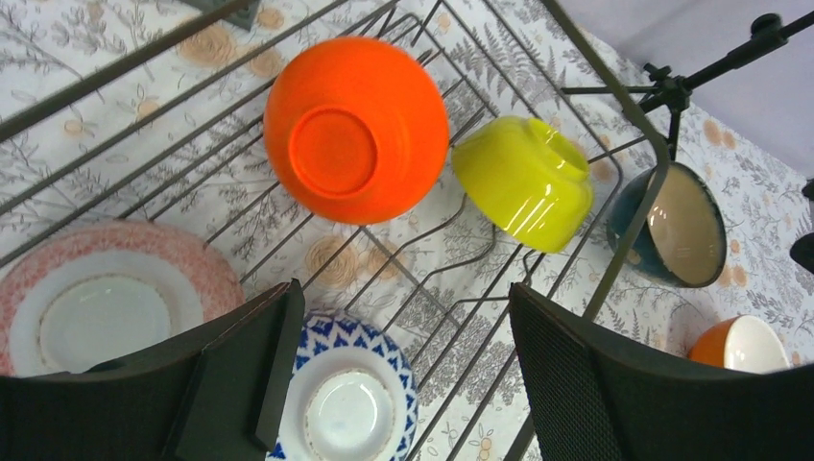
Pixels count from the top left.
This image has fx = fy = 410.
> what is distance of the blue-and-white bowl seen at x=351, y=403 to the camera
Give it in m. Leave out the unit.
0.208
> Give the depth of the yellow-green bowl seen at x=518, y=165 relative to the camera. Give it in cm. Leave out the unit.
26.5
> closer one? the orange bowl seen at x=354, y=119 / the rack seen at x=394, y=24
orange bowl
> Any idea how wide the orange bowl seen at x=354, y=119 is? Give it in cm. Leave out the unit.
10.3
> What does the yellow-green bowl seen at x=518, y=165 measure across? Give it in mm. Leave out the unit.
97
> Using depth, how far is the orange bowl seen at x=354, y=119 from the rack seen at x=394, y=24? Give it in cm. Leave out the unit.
21.2
